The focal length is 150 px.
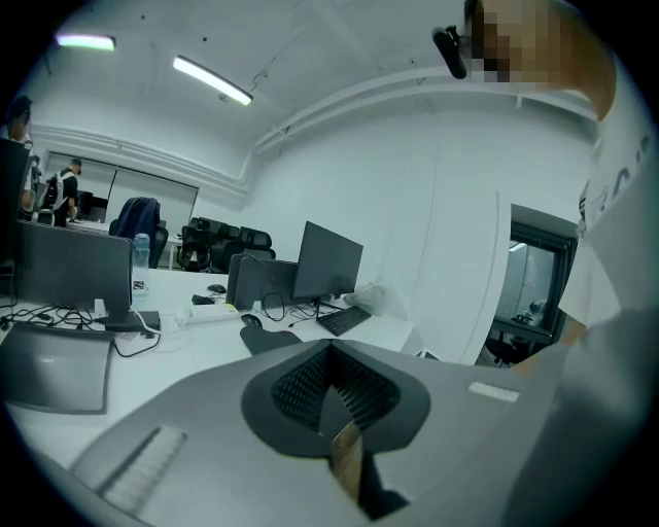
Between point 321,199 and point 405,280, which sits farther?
point 321,199

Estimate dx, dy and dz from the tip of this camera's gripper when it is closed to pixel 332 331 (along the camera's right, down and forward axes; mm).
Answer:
(8, 264, 560)

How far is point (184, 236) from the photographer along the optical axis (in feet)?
6.019

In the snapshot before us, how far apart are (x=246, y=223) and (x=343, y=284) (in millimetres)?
2780

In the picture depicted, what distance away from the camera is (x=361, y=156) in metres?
1.524

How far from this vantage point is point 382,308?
3.346 feet

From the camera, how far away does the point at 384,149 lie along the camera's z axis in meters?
1.362

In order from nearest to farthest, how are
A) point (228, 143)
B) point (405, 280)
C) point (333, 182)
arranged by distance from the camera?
point (405, 280) → point (333, 182) → point (228, 143)

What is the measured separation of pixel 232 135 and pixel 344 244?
3.403 meters

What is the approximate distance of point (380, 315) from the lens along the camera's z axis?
1.024 metres

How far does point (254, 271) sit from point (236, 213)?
3.174 meters

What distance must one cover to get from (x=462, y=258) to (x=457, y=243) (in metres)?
0.118

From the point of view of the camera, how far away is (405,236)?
3.871 feet

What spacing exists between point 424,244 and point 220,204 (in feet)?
11.836

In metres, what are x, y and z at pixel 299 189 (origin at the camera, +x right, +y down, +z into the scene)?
(-0.423, -1.045, 2.082)

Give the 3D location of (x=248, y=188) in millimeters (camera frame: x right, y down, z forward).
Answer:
(-1765, -1632, 3014)

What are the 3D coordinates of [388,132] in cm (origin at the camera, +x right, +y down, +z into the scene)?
(66.4, -144.3, 134.7)

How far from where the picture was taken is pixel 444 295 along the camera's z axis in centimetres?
94.2

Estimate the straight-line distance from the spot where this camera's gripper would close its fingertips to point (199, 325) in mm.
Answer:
588

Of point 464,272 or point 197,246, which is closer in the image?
point 464,272

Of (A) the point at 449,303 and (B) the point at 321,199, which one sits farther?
(B) the point at 321,199

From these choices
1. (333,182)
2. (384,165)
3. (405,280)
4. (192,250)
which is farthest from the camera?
(192,250)

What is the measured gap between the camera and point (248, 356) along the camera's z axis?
0.388 m

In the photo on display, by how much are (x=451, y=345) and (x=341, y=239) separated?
1070mm

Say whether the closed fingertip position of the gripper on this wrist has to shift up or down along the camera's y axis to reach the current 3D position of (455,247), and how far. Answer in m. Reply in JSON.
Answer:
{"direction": "up", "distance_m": 0.161}

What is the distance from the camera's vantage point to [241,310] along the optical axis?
0.610 metres

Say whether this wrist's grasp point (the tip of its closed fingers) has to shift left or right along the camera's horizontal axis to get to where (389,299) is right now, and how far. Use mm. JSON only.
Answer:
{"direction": "right", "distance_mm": 436}
